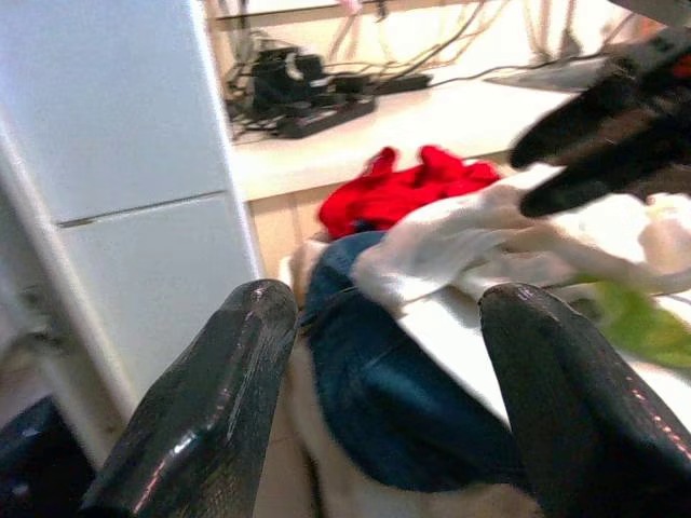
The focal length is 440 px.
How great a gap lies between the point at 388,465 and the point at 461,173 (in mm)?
338

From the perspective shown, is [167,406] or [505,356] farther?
[505,356]

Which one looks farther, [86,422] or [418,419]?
[86,422]

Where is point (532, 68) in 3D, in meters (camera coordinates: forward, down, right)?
(1.110, -0.484, 0.466)

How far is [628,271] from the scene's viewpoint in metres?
0.241

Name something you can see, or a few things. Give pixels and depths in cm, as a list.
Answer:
- red cloth (401,189): 47.3 cm
- black power strip (324,108): 84.2 cm

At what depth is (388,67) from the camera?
107.5 centimetres

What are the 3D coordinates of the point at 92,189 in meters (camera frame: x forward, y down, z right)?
(0.295, -0.047, -0.174)

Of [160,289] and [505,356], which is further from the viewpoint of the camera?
[160,289]

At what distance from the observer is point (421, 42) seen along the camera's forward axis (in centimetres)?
106.4

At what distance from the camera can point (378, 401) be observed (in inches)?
9.93

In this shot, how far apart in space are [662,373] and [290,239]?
0.505 m

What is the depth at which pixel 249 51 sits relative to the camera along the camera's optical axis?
0.942m

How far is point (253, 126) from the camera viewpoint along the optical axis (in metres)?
0.870

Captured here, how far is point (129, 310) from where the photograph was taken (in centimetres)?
34.2

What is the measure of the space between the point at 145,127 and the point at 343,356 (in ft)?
0.649

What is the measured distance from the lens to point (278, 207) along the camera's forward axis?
63.1 cm

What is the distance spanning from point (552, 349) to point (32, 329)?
0.357 m
